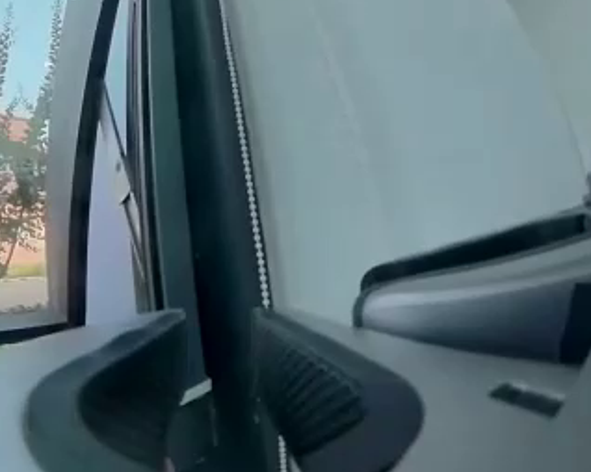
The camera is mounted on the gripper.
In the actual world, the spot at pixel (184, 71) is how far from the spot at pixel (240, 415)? 32.2 cm
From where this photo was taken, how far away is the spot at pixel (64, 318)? 29.8 cm
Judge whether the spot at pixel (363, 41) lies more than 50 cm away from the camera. no
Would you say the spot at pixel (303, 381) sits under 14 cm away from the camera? yes
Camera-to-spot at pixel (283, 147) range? 23.1 cm
